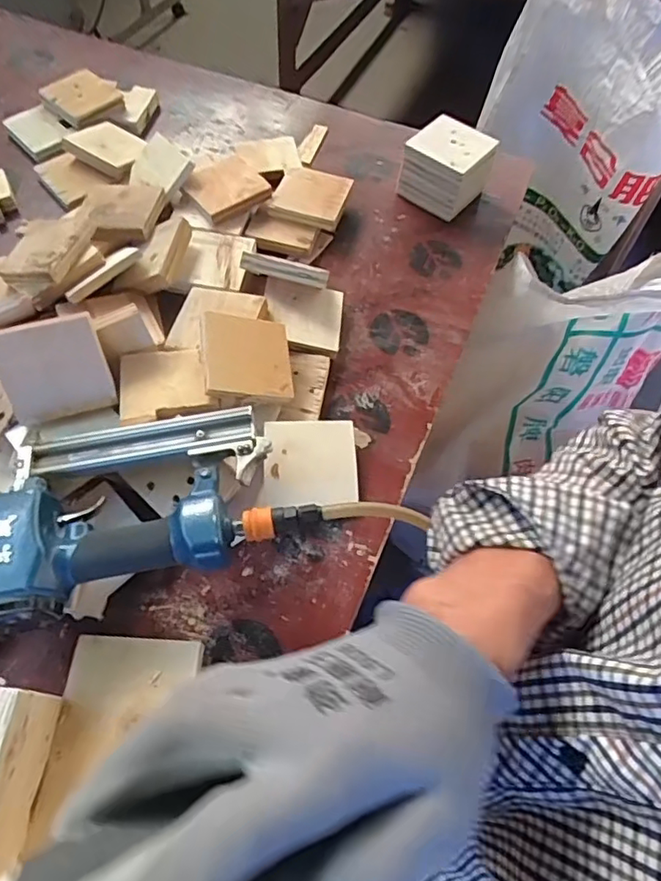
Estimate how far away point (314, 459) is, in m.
0.556
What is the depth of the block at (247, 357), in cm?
56.3
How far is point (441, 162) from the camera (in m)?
0.739
